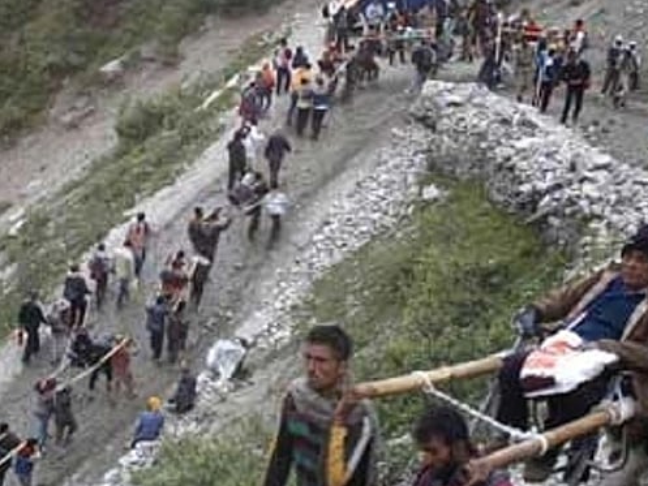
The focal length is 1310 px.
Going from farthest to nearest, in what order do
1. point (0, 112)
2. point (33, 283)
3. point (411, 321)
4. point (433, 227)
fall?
point (0, 112), point (33, 283), point (433, 227), point (411, 321)

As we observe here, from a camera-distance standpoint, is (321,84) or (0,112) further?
(0,112)

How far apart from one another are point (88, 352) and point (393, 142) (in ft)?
23.4

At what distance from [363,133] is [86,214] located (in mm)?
8149

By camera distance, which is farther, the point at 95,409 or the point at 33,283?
the point at 33,283

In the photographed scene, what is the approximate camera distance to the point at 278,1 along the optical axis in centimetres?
4333

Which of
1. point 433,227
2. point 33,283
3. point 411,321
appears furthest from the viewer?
point 33,283

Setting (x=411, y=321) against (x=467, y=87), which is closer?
(x=411, y=321)

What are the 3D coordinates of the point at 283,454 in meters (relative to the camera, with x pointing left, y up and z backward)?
(0.21, -1.07, -6.64)

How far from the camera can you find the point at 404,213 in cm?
2246

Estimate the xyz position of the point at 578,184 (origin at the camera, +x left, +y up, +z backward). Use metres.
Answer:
(-3.50, 0.81, -18.25)

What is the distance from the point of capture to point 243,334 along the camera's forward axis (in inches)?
853

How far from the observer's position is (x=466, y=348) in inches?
610

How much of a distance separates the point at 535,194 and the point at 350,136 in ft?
28.7

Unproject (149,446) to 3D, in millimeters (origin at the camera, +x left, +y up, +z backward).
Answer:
(2464, -2867, -18370)

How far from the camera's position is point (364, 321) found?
1921cm

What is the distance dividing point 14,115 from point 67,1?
4.88 metres

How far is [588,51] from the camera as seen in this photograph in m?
29.7

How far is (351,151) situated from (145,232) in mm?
4531

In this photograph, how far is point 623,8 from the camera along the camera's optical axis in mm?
31631

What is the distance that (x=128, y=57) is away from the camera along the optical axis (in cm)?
4391

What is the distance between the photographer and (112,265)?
24.7 m

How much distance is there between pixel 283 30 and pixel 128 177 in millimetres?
9994
